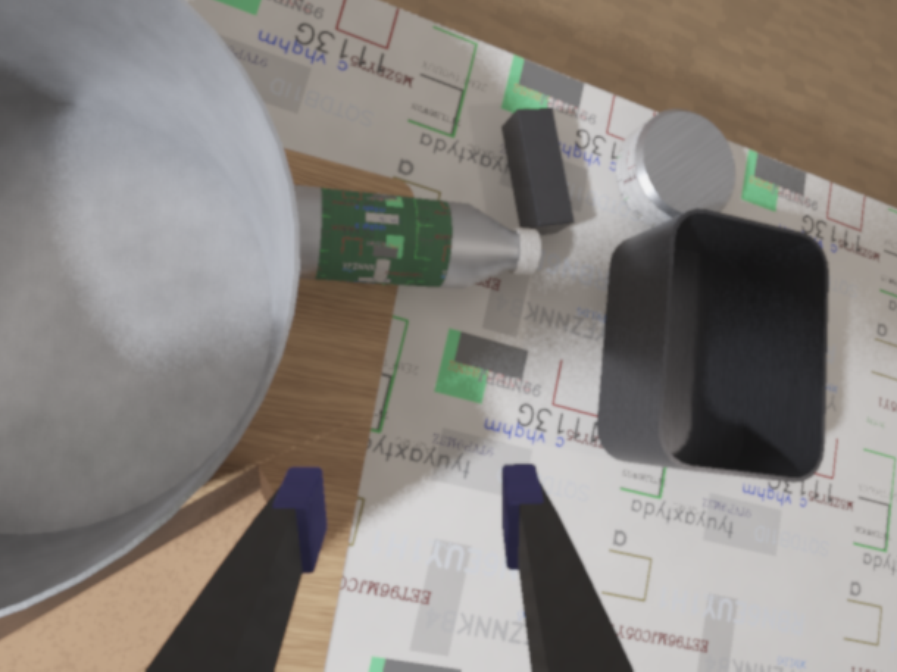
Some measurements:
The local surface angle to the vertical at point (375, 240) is 73°.
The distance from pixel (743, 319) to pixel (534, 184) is 20 cm.
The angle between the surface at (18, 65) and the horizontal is 89°.
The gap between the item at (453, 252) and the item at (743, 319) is 7 cm.
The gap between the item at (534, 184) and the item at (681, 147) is 6 cm.
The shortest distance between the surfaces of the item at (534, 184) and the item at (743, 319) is 5 cm.
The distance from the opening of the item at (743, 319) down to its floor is 7 cm.
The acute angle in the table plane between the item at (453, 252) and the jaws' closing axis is 2°.
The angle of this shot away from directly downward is 17°.
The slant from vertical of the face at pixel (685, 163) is 90°.
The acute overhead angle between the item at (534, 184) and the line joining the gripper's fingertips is 81°.
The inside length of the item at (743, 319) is 16 cm.
